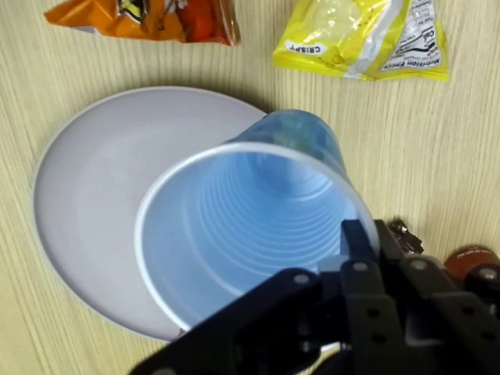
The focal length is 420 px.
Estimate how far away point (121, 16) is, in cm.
25.7
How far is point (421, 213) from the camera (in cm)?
38.5
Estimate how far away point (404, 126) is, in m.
0.346
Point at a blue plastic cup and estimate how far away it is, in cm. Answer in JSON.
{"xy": [245, 209], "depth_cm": 23.4}
